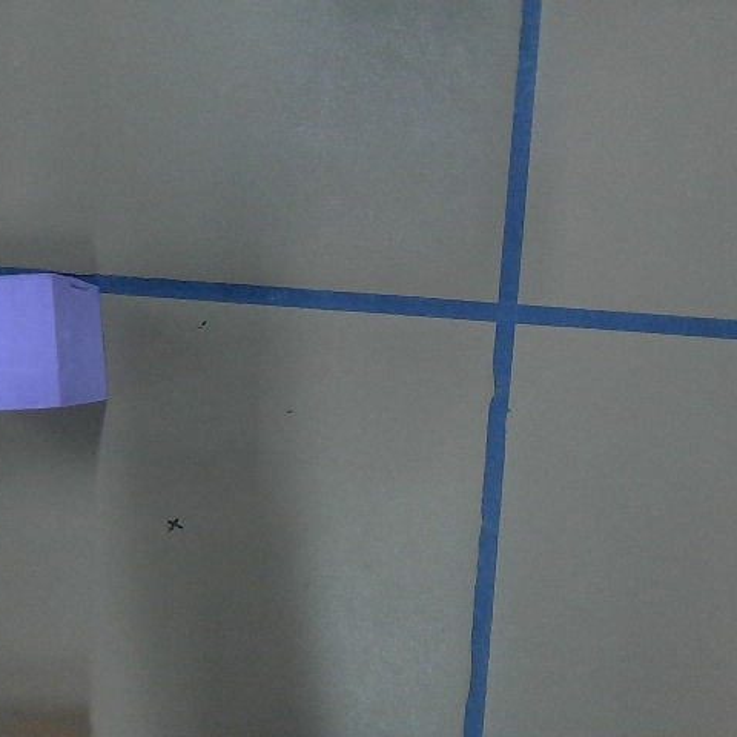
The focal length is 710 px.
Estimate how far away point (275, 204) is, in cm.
37.5
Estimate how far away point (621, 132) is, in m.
0.374
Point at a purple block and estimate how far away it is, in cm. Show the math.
Pixel: (13, 341)
Endpoints: (9, 275), (17, 408)
Apparent span = √((17 − 9)² + (408 − 275)²) = 133 px
Physical span ≈ 6.0 cm
Distance from the camera = focal length × physical span ÷ apparent span = 710 × 6.0 ÷ 133 = 32.0 cm
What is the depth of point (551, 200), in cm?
37.5
